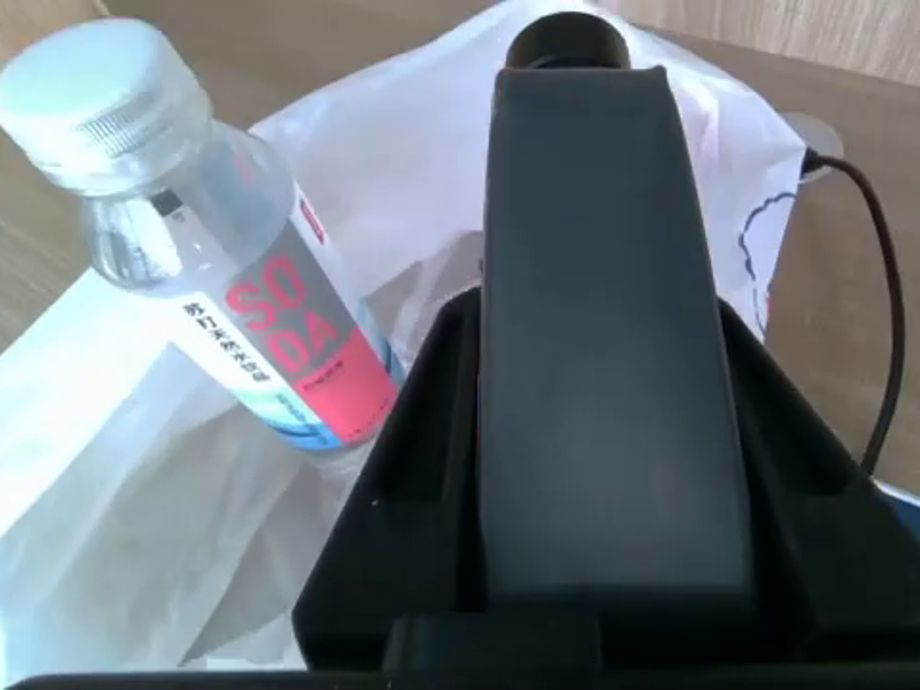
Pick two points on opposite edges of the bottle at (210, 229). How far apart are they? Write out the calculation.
True size: about 4.9 cm
Edge pixels: (143, 294), (281, 161)
Size in pixels = sqrt((281 - 143)^2 + (294 - 161)^2) = 192 px
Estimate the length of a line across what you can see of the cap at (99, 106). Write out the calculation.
True size: about 3.9 cm
Edge pixels: (29, 159), (176, 51)
Size in pixels = sqrt((176 - 29)^2 + (159 - 51)^2) = 182 px
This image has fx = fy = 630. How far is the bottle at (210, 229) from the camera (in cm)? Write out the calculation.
Distance from the camera = focal length * true size / size in pixels = 630 * 4.9 / 192 = 16.1 cm
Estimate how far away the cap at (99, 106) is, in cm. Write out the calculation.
Distance from the camera = focal length * true size / size in pixels = 630 * 3.9 / 182 = 13.5 cm
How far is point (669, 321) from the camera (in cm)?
8.5
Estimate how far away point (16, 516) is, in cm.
21.2
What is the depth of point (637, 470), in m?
0.076
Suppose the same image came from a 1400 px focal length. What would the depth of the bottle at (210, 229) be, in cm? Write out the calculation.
Distance from the camera = focal length * true size / size in pixels = 1400 * 4.9 / 192 = 35.7 cm
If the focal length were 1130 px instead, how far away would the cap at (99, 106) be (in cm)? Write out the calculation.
Distance from the camera = focal length * true size / size in pixels = 1130 * 3.9 / 182 = 24.2 cm
